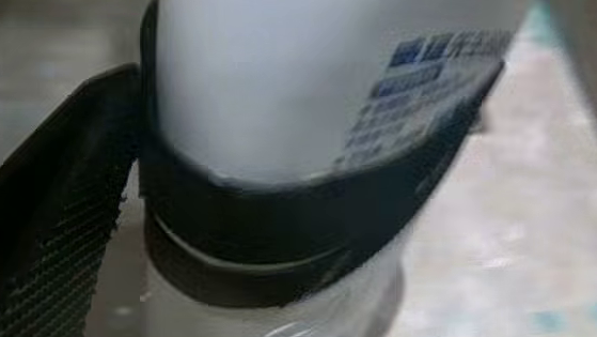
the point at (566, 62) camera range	0.413 meters
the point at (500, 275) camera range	0.324 meters
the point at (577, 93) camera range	0.399 meters
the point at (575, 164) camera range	0.369 meters
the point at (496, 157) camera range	0.365 meters
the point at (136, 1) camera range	0.390 meters
